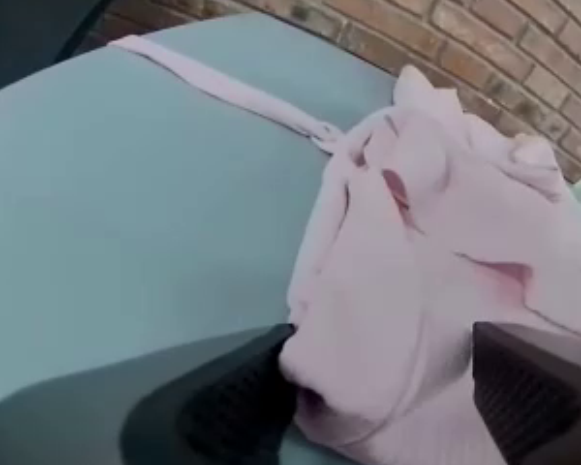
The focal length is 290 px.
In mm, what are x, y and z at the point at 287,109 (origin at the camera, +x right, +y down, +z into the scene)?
(-6, -100, 232)

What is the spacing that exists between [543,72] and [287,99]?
21.68 inches

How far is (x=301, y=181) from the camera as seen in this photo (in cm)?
18.5

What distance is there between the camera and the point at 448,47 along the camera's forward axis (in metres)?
0.422

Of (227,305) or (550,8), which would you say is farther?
(550,8)

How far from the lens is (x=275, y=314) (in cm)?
12.3

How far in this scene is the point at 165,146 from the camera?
172 millimetres

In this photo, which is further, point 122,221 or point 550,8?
point 550,8

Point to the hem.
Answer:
(396, 367)

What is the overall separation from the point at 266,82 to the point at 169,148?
0.443 ft

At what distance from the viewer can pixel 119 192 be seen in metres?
0.142

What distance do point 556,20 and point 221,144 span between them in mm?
636

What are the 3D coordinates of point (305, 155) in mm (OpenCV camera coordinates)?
(9, -54, 206)

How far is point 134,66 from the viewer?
0.716 feet

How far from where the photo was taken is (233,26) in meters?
0.368

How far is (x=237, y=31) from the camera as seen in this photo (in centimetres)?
35.3

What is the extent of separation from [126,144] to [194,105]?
0.213 ft
